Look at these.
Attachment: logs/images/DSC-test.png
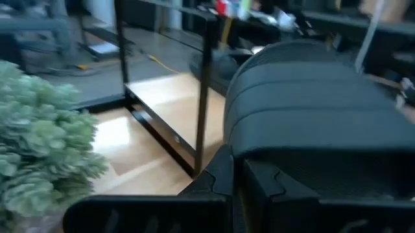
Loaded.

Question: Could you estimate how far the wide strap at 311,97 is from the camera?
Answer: 11.0 centimeters.

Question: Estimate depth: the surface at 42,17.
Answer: 243.8 centimeters.

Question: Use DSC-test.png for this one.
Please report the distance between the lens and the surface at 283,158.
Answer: 9.3 centimeters.

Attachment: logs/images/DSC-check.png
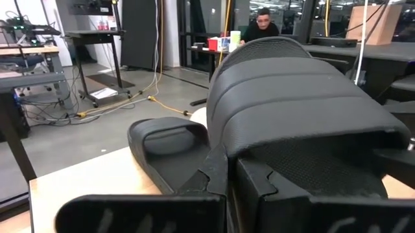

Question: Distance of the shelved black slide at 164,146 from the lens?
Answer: 29.4 centimeters.

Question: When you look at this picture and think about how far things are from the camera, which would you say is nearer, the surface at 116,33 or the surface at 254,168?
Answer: The surface at 254,168.

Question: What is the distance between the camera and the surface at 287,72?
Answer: 12.8 centimeters.

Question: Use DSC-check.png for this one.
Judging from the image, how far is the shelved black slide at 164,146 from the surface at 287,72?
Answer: 21.0 centimeters.

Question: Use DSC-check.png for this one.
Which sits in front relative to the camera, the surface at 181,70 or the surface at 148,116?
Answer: The surface at 148,116.

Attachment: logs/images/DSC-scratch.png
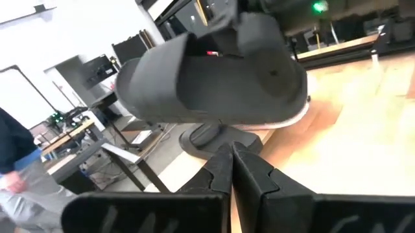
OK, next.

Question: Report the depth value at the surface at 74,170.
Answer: 252.5 centimeters.

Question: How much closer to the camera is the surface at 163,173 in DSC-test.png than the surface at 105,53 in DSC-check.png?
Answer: 424.4 centimeters.

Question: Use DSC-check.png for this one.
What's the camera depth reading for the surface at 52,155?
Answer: 191.7 centimeters.

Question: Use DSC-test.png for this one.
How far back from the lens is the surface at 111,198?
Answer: 3.5 centimeters.

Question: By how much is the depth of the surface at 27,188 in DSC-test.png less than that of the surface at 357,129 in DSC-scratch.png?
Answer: 27.3 centimeters.

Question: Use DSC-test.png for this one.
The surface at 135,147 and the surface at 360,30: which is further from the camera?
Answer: The surface at 360,30.

